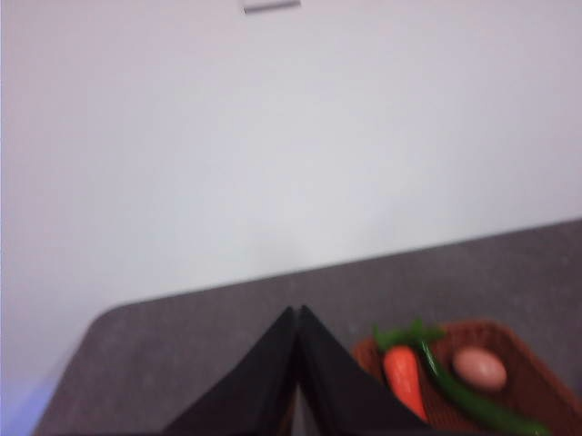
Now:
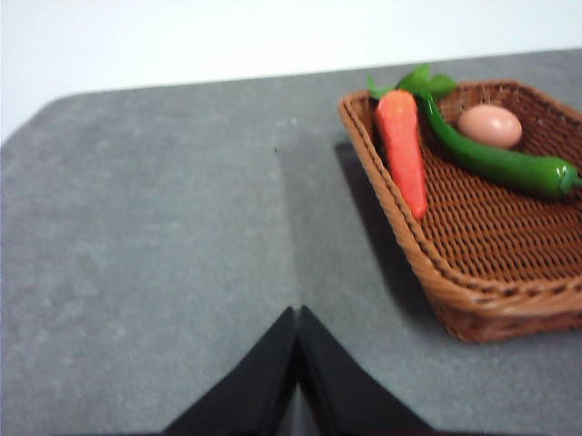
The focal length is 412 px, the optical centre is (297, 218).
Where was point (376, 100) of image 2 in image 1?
[383, 352]
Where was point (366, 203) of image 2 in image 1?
out of view
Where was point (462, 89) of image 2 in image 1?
[452, 333]
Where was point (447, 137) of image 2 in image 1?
[446, 385]
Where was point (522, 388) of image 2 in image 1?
out of view
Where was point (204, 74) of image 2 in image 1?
[227, 279]
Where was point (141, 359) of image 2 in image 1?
out of view
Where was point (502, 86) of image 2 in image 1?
[484, 328]
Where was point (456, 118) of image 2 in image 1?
[451, 353]
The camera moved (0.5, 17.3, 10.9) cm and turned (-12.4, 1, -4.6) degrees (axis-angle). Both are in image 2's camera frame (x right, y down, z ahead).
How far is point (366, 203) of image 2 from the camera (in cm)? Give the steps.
Same point in image 1: out of view, so can't triangulate
Depth by eye ≈ 37.3 cm
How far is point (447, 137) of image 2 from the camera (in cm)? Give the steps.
Same point in image 1: (446, 385)
Lens distortion: small
With the camera's turn undone = (446, 385) rotated by (12.4, -1, 4.6) degrees = (419, 298)
Parallax in y = 298 - 137 = 161 px
Pixels from centre = 298 - 218 = 80 px
Depth = (focal length · move down - pixels from centre · move ahead) / parallax = (412 · 17.3 - 80 · 10.9) / 161 = (7127.6 - 872) / 161 = 6255.6 / 161 = 38.9 cm
